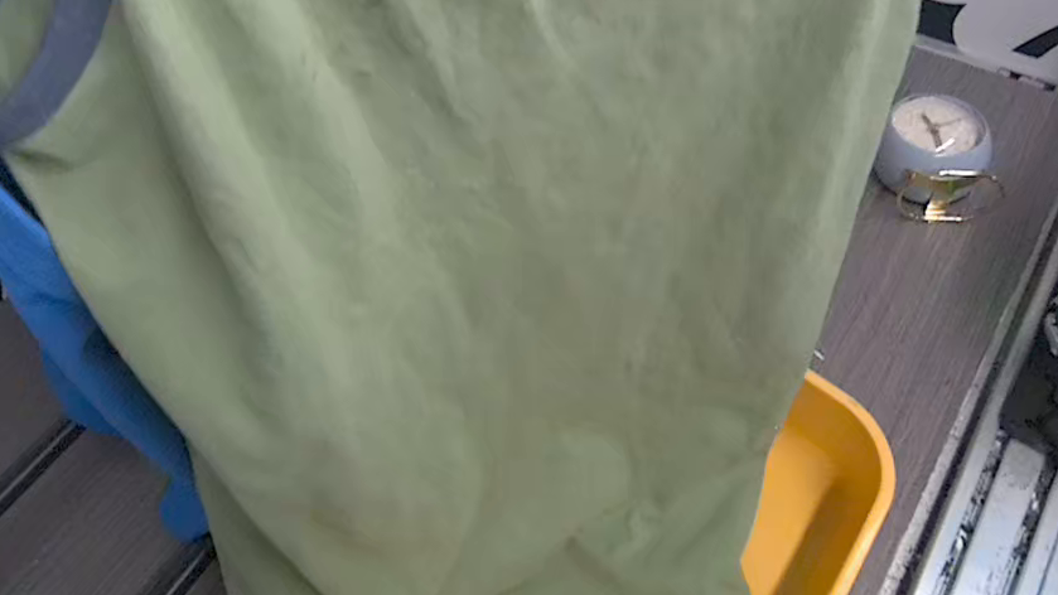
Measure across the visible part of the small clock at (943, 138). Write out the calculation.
True size ≈ 9.4 cm
Edge pixels: (918, 210), (957, 100)
Apparent size = √((957 - 918)² + (210 - 100)²) = 117 px
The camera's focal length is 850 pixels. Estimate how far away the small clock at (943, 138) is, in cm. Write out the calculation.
Distance = focal length · true size / apparent size = 850 · 9.4 / 117 = 68.3 cm
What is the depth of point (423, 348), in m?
0.357
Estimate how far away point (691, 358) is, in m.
0.409
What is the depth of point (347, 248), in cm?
31.2
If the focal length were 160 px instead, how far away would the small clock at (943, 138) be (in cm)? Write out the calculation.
Distance = focal length · true size / apparent size = 160 · 9.4 / 117 = 12.9 cm
